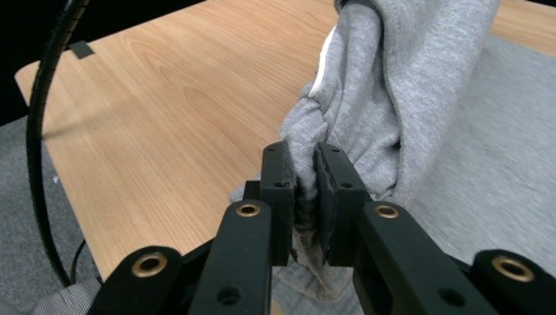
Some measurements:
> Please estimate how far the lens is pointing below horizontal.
49 degrees.
